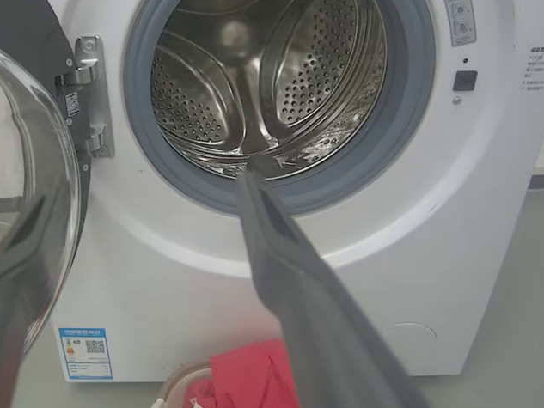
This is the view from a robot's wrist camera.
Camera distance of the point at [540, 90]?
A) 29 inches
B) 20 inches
B
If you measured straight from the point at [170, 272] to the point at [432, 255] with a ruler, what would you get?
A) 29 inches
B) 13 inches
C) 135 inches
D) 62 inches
B
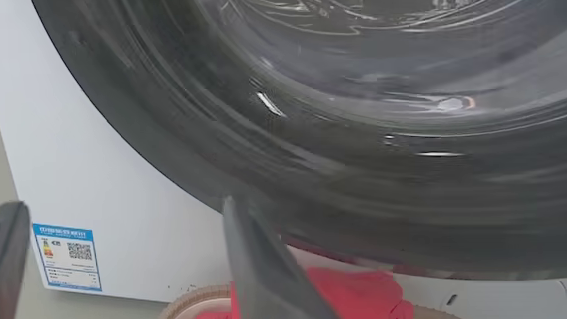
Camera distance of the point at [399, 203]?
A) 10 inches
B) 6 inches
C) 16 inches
C
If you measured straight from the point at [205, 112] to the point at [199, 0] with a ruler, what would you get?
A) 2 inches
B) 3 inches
B
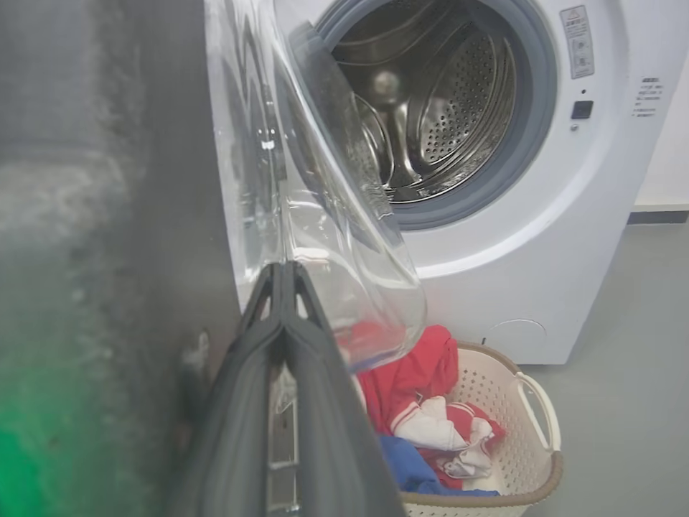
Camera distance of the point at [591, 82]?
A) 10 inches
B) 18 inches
B
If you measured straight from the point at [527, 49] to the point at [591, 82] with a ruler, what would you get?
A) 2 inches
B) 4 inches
B
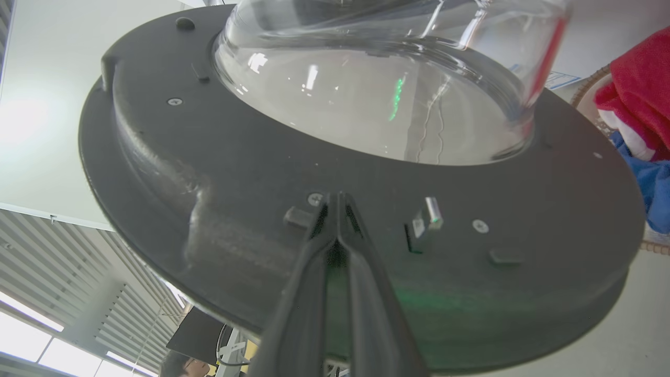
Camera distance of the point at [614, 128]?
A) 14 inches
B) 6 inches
A
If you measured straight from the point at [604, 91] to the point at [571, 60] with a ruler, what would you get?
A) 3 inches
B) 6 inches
B
